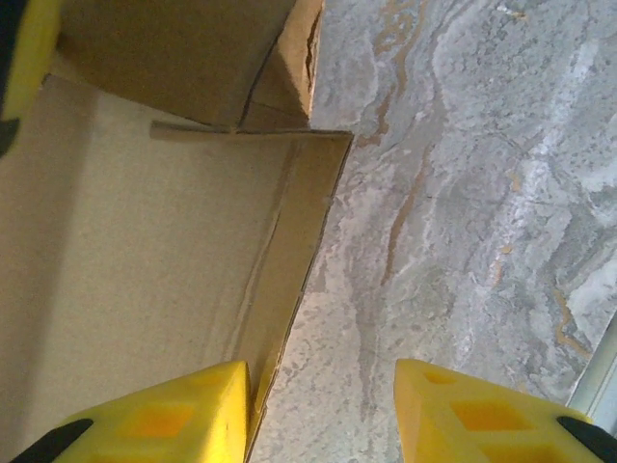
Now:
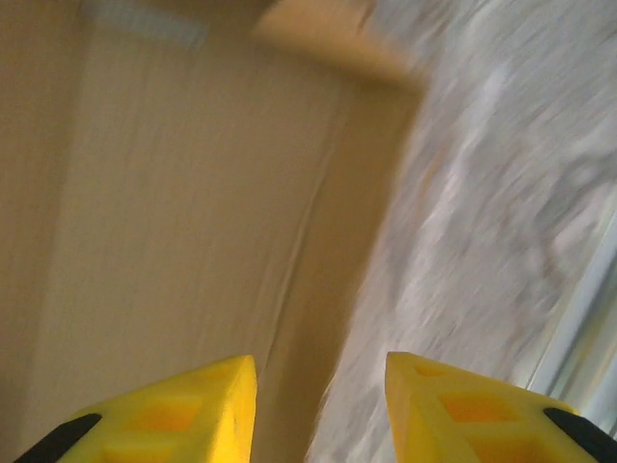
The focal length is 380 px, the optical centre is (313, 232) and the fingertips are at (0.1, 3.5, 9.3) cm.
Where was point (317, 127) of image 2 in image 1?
[264, 179]
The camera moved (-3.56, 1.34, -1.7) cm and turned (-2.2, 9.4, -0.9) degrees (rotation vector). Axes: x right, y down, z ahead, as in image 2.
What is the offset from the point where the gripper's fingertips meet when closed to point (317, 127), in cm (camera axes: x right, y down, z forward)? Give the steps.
Same point in image 1: (264, 179)
Lens distortion: small
Corrected for the turn = (264, 179) rotated by (2.2, -9.4, 0.9) degrees = (199, 161)
Parallax in x = 199 − 317 = -118 px
Pixels from centre = 199 − 313 = -114 px
Depth = (focal length × move right − pixels from centre × move ahead) ÷ parallax = (380 × (-3.56) − (-114) × (-1.7)) ÷ (-118) = (-1352.8 − 193.8) ÷ (-118) = -1546.6 ÷ (-118) = 13.1 cm
Right of the camera = (x − centre x) × depth ÷ focal length = (317 − 313) × 13.1 ÷ 380 = 0.1 cm
Down from the camera = (y − centre y) × depth ÷ focal length = (127 − 232) × 13.1 ÷ 380 = -3.6 cm
Offset = (right, down, depth) − fingertips = (0.1, -3.6, 13.1) − (0.1, 3.5, 9.3) = (0.0, -7.1, 3.8) cm
Is that point where the fingertips would close? no
